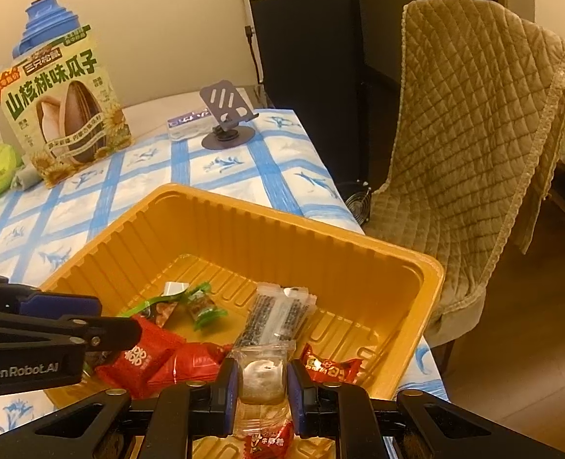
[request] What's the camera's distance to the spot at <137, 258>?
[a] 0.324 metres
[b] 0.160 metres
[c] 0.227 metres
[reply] [a] 0.324 metres
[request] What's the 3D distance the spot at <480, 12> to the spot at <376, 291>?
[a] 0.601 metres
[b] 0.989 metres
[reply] [a] 0.601 metres
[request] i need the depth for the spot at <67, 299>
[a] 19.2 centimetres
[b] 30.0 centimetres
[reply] [a] 19.2 centimetres
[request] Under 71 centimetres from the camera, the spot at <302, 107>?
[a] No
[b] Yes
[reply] [a] No
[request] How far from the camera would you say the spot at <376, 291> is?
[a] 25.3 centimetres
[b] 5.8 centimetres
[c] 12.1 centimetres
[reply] [a] 25.3 centimetres
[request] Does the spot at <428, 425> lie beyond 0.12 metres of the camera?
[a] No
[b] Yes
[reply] [a] No
